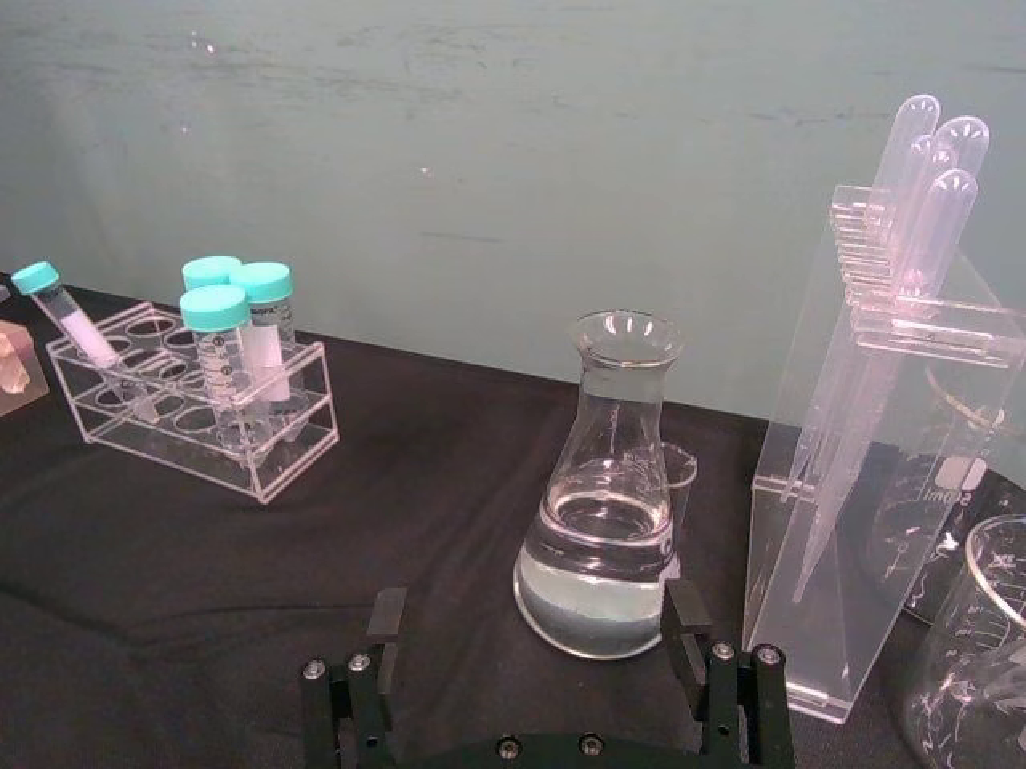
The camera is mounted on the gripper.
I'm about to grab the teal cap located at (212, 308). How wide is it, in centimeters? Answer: It measures about 3.3 centimeters.
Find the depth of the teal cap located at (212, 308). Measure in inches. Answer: 12.9 inches.
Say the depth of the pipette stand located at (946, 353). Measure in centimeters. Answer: Looks like 18.5 centimeters.
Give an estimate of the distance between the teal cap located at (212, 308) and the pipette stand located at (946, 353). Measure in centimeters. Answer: It comes to 32.0 centimeters.
